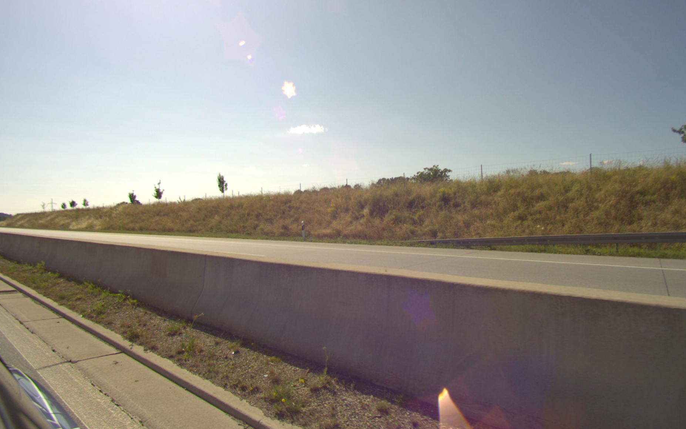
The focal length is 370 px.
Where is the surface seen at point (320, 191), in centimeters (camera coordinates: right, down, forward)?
(-196, -188, 3123)

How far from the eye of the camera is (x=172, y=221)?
41.0 metres

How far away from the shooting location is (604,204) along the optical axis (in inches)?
661

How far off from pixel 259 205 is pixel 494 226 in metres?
22.2

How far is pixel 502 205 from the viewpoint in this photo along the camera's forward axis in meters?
19.3

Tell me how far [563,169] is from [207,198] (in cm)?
3681

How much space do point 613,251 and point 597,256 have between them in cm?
137

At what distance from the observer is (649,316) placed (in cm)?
204

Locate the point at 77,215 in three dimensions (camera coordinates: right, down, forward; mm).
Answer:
(-50423, 270, 68858)

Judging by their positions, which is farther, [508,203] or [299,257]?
[508,203]

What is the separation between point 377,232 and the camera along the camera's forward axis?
874 inches

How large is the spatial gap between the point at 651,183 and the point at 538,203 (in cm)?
447

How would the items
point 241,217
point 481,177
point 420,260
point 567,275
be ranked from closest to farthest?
point 567,275
point 420,260
point 481,177
point 241,217

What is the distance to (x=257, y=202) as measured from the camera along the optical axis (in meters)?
34.8

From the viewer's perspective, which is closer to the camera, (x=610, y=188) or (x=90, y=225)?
(x=610, y=188)

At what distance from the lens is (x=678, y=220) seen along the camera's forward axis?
1429 centimetres

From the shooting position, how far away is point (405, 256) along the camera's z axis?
12.1 meters

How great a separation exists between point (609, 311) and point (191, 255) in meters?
12.8

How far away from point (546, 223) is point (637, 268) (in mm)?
8913

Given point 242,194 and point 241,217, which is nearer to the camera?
point 241,217

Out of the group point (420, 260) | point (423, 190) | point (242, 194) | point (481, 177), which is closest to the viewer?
point (420, 260)

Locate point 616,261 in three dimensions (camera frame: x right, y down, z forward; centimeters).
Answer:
(726, 123, 995)

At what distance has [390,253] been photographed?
526 inches
